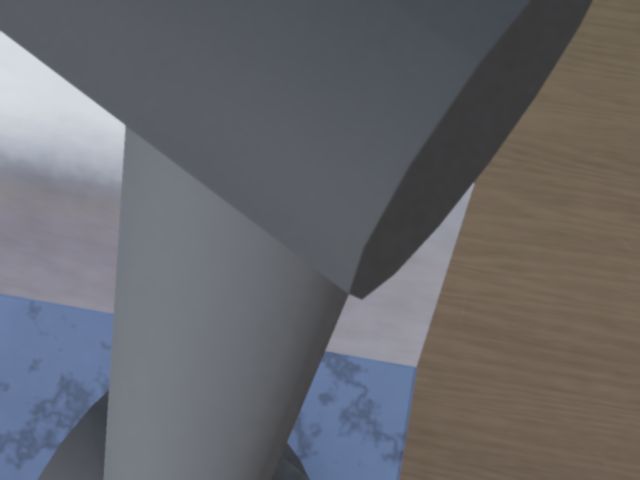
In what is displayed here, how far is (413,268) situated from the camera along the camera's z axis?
75.0 centimetres

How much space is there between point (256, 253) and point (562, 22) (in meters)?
0.09

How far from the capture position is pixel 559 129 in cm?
139.1

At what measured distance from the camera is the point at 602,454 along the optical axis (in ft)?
4.17

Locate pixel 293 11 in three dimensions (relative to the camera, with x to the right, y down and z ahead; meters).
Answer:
(-0.005, -0.041, 0.198)

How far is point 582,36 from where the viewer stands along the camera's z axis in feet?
4.69

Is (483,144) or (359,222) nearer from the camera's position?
(359,222)

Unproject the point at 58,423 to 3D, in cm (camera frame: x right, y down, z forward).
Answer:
(-16.3, 11.4, 68.8)

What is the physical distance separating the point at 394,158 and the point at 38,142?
48.5 centimetres

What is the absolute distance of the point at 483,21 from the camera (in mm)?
191

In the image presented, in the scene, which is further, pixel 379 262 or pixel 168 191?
pixel 168 191

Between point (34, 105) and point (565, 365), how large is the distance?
86.8cm

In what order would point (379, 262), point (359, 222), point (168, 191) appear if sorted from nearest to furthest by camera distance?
point (359, 222), point (379, 262), point (168, 191)

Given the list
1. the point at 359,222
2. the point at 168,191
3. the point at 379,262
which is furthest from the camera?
the point at 168,191

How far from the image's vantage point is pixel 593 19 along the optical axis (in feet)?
4.71

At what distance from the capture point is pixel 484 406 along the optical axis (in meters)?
1.29

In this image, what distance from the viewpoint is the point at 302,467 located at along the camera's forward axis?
645mm

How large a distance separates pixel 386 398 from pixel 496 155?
29.42 inches

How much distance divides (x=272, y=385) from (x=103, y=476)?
17.7 centimetres

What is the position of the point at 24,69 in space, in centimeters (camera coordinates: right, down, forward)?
(-14.5, -8.4, 54.4)

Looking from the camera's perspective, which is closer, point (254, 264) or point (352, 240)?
point (352, 240)

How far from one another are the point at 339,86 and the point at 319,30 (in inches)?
0.42

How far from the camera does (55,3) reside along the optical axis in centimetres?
22.1
